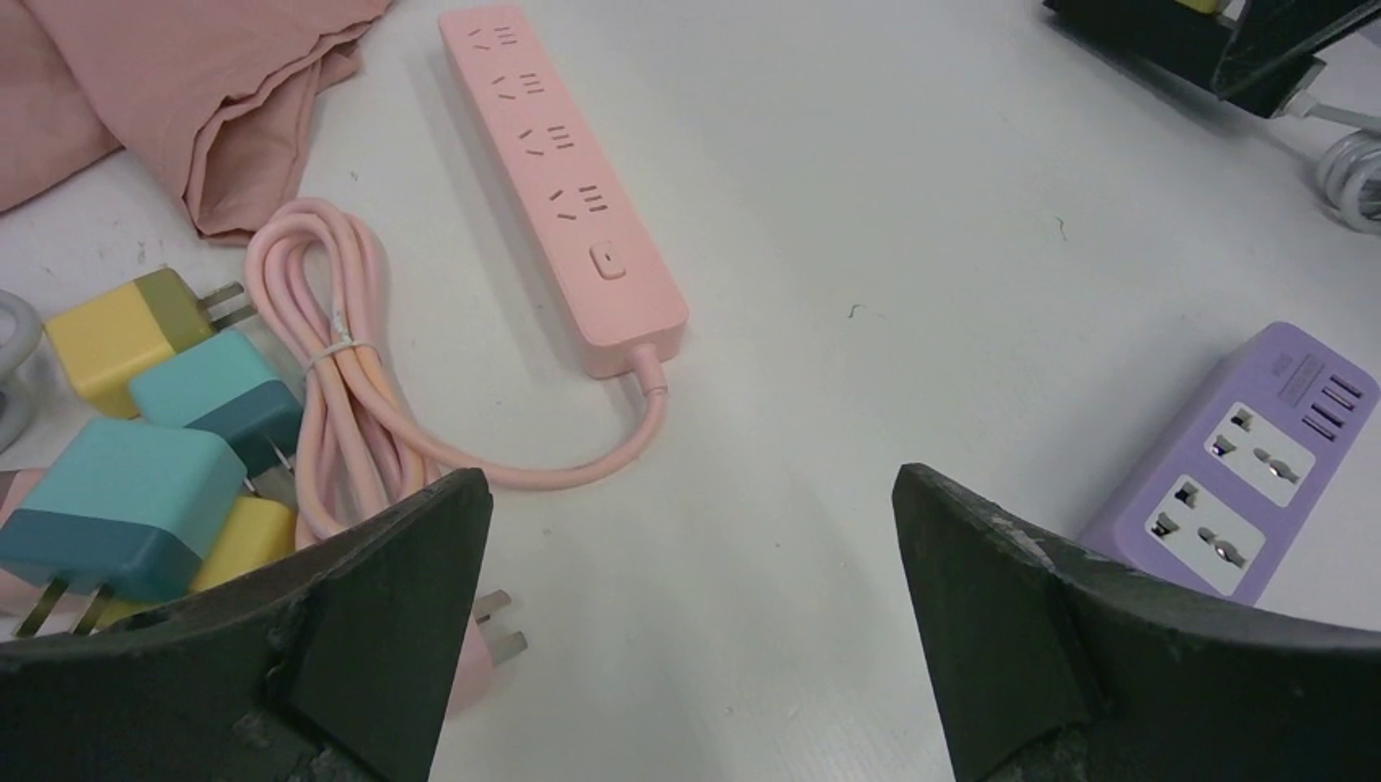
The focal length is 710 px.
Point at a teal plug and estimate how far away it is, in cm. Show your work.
Pixel: (214, 390)
Edges: (176, 355), (269, 468)
Apparent size = √((269 − 176)² + (468 − 355)²) = 146 px
Physical size ≈ 5.1 cm
Distance = focal length × physical size ÷ apparent size = 710 × 5.1 ÷ 146 = 24.8 cm
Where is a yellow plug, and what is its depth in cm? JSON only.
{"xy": [122, 333], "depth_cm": 24.5}
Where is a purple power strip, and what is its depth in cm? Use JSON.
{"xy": [1240, 463], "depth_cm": 26.1}
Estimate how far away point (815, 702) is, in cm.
23.1
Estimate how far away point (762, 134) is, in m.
0.38
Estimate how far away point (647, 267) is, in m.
0.28
